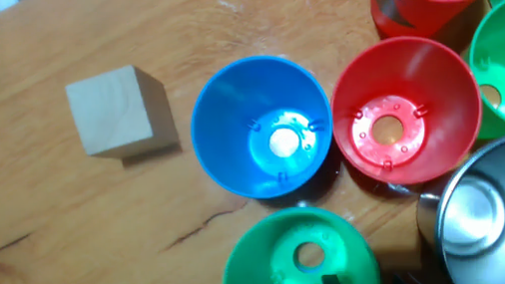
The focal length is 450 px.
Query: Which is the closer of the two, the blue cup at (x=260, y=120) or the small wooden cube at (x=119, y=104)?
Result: The small wooden cube
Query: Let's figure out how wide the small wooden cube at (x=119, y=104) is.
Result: 2.6in
